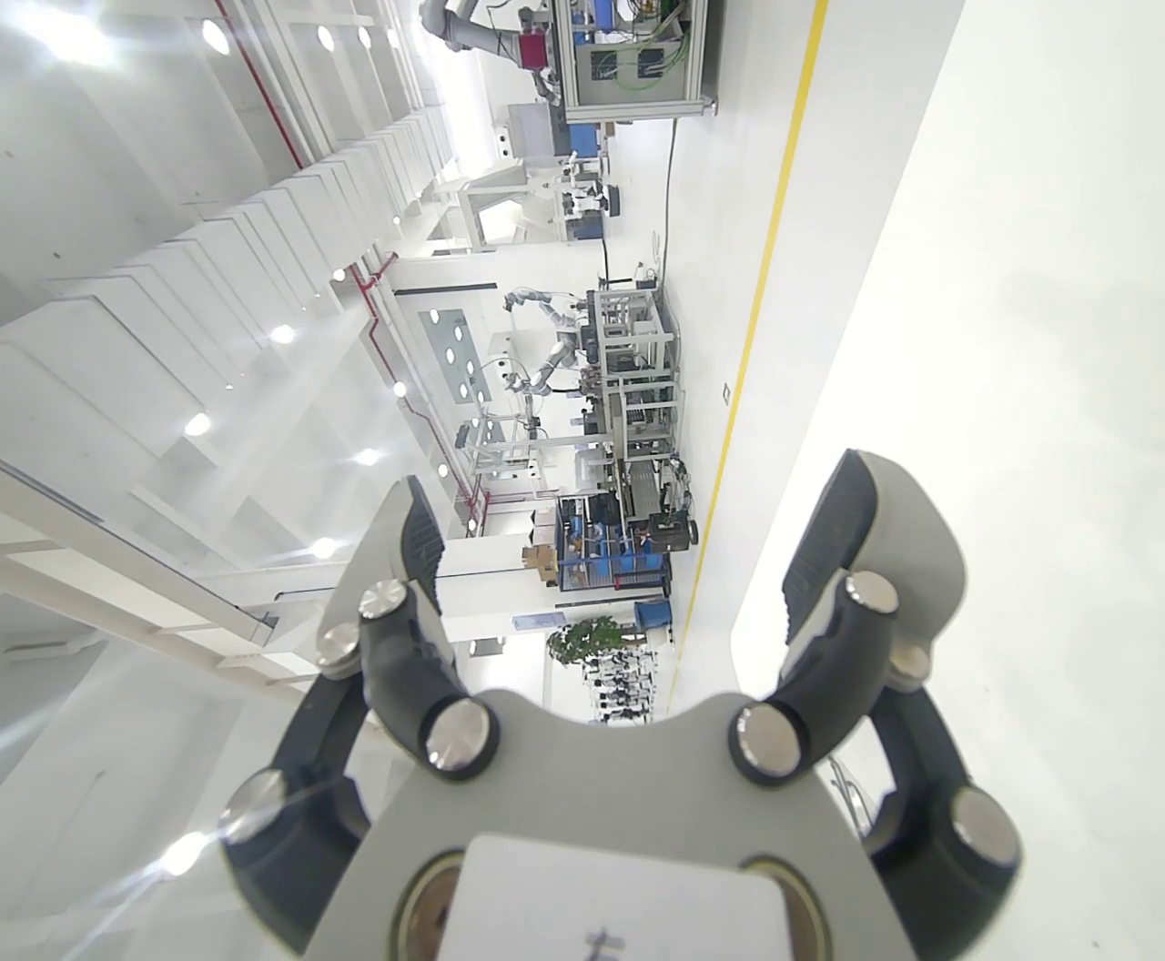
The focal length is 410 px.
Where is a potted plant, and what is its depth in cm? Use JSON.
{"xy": [596, 635], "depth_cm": 587.3}
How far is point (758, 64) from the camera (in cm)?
196.9
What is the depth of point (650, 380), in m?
4.440
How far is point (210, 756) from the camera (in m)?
3.963
